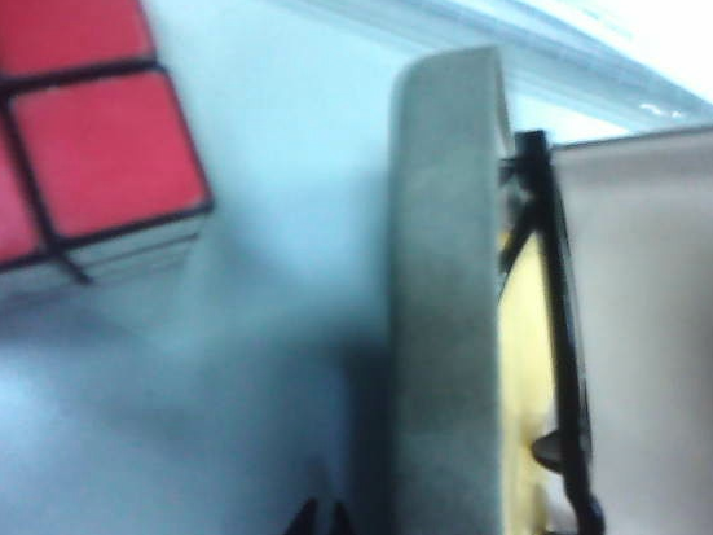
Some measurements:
The camera depth at the spot at 659,276 is thirteen centimetres.
The distance from the camera to the spot at 320,242 is fourteen centimetres.
The range from the camera to the spot at 276,223 is thirteen centimetres.
From the lens, the spot at 127,438 is about twelve centimetres away.
Of the spot at 65,338 and the spot at 38,240, nearest the camera position is the spot at 38,240.
In camera coordinates, the spot at 584,80 has a depth of sixteen centimetres.
